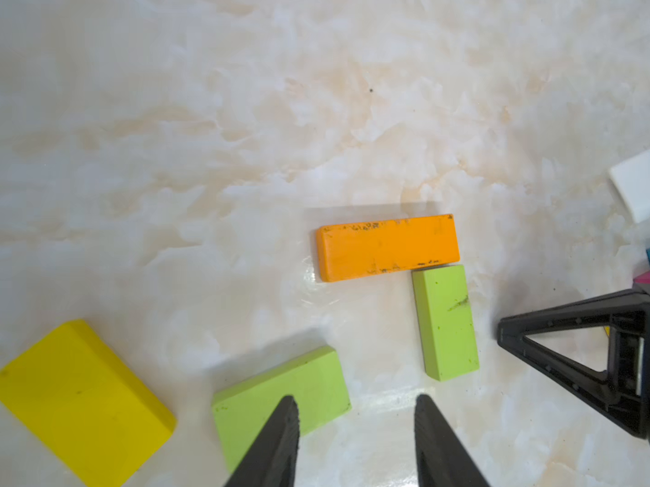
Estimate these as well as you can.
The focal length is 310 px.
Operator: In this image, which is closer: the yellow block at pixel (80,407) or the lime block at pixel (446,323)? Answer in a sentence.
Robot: Between the yellow block at pixel (80,407) and the lime block at pixel (446,323), the one that comes first in depth is the yellow block.
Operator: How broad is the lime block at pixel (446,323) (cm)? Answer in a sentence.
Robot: The lime block at pixel (446,323) has a width of 3.3 cm.
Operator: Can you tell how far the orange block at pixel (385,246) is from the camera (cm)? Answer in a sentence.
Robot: The camera's distance to the orange block at pixel (385,246) comes out to 17.3 cm.
